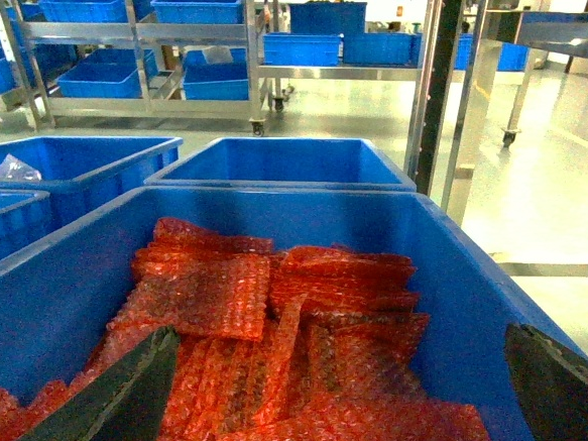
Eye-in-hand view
camera-to-red packets at <276, 352> distance	31.7 cm
forward gap from the jaw tips along the approach axis to the packet tote at <447, 261>	21.6 cm
lateral correction for the red packets at <276, 352>	3.1 cm to the left
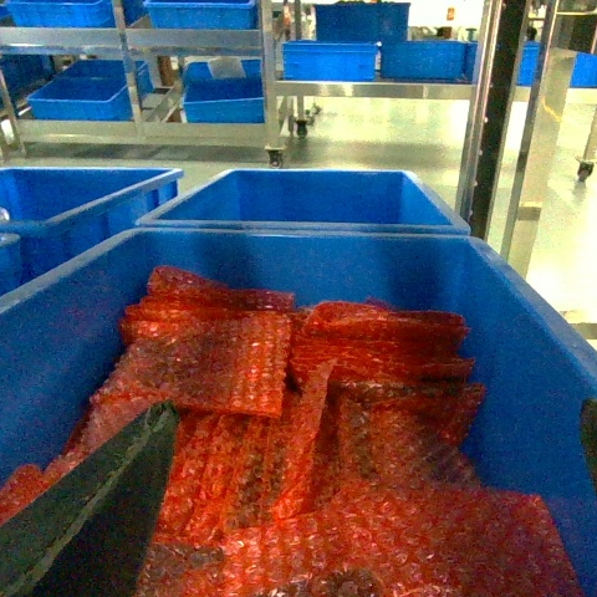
camera-to-blue tote at <522, 360> distance	31.1 cm
lateral correction for the blue tote at <522, 360>	10.9 cm to the right
